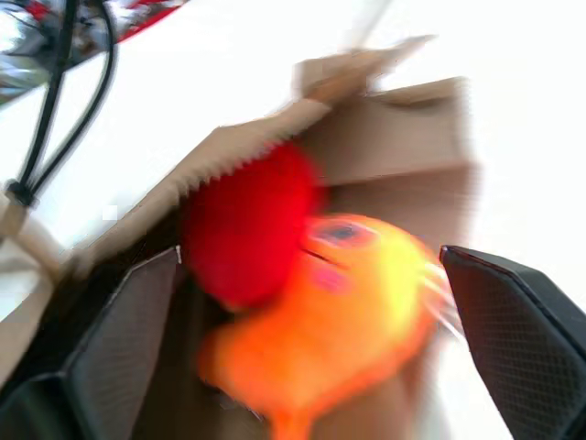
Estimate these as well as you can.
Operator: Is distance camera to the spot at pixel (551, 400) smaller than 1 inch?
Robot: nope
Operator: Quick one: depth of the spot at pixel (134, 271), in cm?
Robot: 7.4 centimeters
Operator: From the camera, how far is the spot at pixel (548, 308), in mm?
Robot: 63 millimeters
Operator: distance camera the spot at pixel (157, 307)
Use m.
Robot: 0.084 meters
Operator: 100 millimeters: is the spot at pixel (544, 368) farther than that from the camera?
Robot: nope
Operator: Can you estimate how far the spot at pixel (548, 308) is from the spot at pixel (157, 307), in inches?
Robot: 3.1 inches
